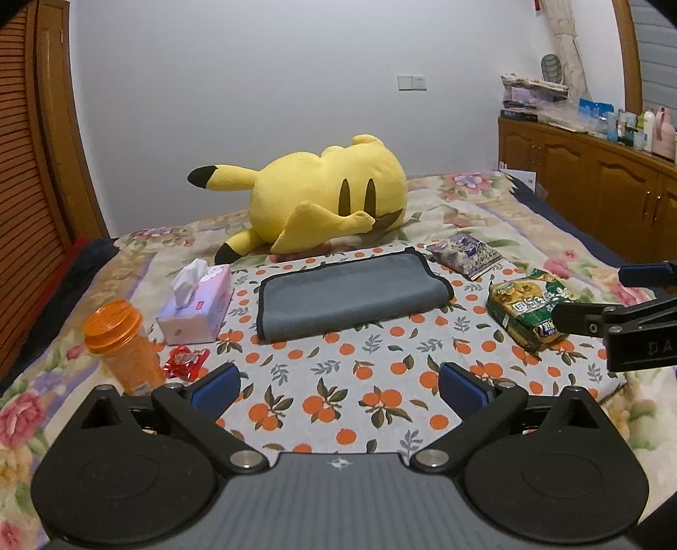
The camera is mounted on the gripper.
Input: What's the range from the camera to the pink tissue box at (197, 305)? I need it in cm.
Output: 43.7 cm
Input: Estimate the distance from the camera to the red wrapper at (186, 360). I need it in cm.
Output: 39.9 cm
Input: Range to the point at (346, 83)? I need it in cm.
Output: 142.5 cm
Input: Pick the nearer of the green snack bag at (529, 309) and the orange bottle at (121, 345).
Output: the orange bottle
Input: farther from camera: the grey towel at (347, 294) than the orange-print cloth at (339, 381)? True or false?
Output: true
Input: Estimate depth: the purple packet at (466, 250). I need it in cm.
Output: 56.1 cm
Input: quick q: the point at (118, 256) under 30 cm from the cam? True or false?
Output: false
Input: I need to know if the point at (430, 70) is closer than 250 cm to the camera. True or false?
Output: true
